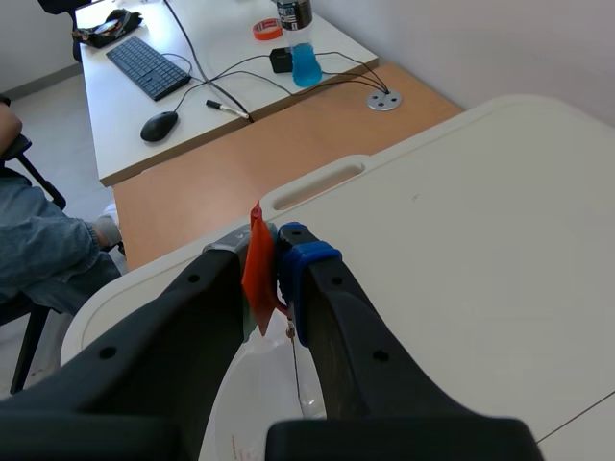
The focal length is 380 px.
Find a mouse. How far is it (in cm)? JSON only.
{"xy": [157, 129], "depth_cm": 83.4}
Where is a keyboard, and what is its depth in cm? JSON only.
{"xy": [159, 77], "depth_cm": 98.9}
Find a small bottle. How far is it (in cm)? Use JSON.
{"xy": [289, 16], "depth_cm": 74.4}
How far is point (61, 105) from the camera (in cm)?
243.2
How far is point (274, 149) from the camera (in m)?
0.765
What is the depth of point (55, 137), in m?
2.200
